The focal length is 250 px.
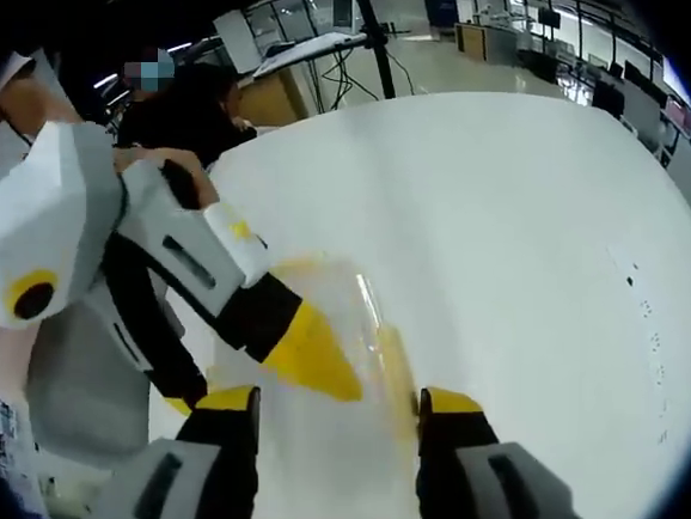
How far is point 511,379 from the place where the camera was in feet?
0.488

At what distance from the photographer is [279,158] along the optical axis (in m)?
0.403

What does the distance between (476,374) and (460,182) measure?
218 millimetres

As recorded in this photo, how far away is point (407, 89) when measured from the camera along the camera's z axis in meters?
2.245

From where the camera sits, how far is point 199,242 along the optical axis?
7.3 cm

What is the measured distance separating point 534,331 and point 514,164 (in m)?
0.235

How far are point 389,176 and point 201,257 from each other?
0.274m

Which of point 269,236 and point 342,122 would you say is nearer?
point 269,236

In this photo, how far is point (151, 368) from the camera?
98mm

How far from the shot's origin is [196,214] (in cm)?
7.2

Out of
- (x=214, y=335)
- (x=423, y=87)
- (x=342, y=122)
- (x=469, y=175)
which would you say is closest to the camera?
(x=214, y=335)

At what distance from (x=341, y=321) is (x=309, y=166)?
25.0cm

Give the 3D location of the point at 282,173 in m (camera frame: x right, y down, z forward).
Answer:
(-0.097, -0.134, 0.368)

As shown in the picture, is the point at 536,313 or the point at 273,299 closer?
the point at 273,299

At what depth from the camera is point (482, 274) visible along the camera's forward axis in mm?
204

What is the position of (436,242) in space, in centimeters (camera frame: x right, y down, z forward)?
(9.0, -1.7, 23.5)

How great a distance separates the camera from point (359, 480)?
0.134 meters
